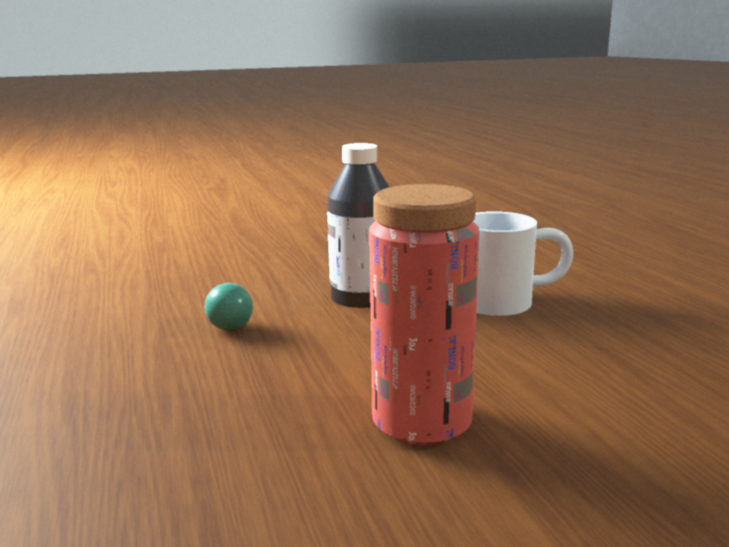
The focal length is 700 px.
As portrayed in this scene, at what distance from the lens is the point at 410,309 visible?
15.19 inches

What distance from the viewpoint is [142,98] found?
8.897 ft

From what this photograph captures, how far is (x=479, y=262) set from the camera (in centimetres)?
59.6

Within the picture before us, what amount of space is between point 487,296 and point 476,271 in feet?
0.694

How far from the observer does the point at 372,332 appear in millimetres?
416

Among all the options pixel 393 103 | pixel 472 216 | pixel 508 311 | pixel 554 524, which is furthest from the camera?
pixel 393 103

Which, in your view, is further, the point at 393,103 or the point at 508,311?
the point at 393,103

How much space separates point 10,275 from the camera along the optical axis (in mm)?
730

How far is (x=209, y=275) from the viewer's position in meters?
0.719

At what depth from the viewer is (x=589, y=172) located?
1186 mm

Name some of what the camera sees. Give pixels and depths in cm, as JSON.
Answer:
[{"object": "mug", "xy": [513, 262], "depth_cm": 59.1}, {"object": "bottle", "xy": [353, 224], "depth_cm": 60.4}, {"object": "ball", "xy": [229, 306], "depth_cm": 56.4}, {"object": "jar", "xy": [423, 311], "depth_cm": 38.5}]

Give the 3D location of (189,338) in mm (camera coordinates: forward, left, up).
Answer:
(572, 144, -53)

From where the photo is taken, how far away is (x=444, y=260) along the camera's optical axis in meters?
0.376

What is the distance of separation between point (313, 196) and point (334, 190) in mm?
449

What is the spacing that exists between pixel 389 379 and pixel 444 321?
50mm

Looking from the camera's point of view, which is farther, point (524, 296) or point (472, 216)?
point (524, 296)

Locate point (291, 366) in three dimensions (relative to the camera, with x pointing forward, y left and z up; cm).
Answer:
(52.1, 5.5, -7.0)

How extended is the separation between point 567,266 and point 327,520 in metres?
0.361
